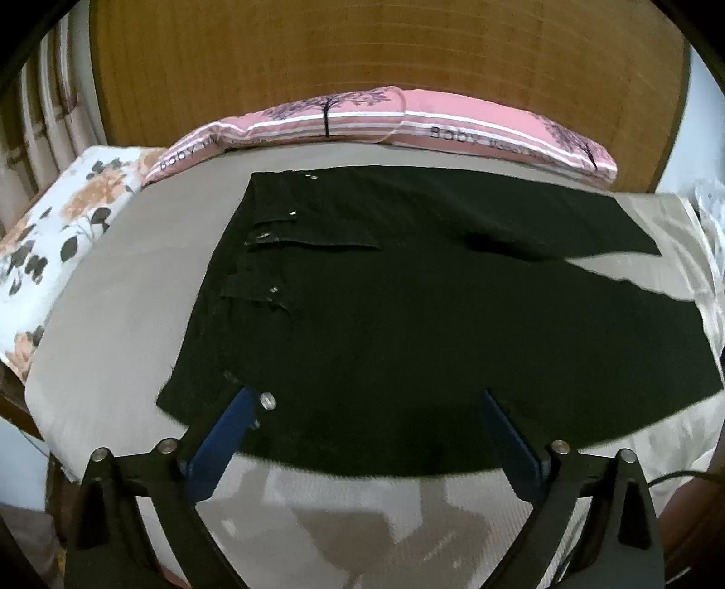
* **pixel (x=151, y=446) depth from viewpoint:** 16 cm
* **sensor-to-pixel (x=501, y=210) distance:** 33 cm
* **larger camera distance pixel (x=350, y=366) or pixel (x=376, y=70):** pixel (x=376, y=70)
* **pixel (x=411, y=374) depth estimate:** 19 cm
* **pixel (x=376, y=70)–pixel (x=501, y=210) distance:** 46 cm
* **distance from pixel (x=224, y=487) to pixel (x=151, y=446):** 8 cm
